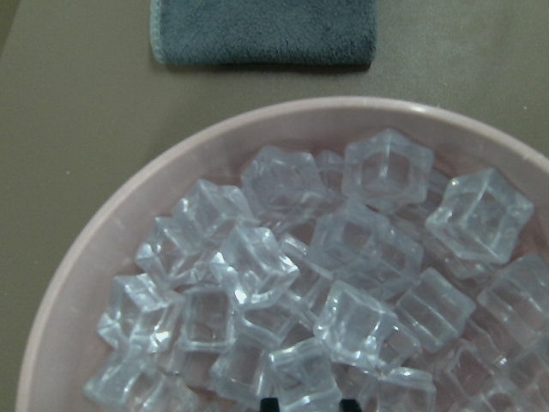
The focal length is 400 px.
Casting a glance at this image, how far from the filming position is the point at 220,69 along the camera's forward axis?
22.5cm

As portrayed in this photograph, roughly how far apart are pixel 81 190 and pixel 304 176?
14.4cm

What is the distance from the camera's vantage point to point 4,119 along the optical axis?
229mm

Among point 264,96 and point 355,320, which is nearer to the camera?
point 355,320

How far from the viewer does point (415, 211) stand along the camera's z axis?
147 mm

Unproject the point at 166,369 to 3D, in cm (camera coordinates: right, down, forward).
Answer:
(-4.4, 6.7, 16.2)

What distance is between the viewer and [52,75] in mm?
230

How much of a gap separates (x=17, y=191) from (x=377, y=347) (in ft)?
0.689

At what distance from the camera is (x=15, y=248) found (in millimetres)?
224

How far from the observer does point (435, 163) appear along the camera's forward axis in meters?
0.136

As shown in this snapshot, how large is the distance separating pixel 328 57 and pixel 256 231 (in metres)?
0.112

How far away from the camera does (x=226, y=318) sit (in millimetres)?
159

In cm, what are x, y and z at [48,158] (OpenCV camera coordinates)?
(-13.0, -2.7, 22.7)

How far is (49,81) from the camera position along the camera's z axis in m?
0.230

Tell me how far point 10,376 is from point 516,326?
0.250 meters

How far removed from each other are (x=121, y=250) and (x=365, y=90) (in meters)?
0.153

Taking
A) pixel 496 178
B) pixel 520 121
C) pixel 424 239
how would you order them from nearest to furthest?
pixel 496 178 → pixel 424 239 → pixel 520 121

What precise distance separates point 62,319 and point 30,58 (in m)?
0.175

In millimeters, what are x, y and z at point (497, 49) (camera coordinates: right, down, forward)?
(123, -86, 219)

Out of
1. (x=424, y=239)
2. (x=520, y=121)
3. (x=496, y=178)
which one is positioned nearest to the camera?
(x=496, y=178)

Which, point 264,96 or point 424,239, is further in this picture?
point 264,96

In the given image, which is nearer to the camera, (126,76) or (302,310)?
(302,310)

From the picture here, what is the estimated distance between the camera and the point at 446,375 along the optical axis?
15.8 cm
